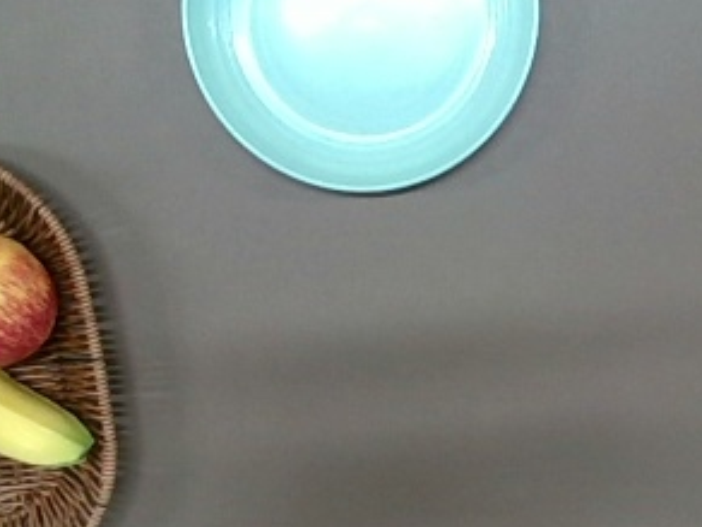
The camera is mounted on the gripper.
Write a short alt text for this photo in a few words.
Turquoise plate and wicker fruit basket
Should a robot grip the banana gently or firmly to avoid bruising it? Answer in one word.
Gently
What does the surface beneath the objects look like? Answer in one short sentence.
It is a plain, smooth gray surface.
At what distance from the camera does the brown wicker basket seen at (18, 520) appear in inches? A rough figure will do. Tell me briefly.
I'd say 24 in.
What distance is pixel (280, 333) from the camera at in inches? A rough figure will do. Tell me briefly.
Close to 23 in.
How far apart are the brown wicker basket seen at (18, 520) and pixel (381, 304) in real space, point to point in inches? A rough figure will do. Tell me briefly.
10 in
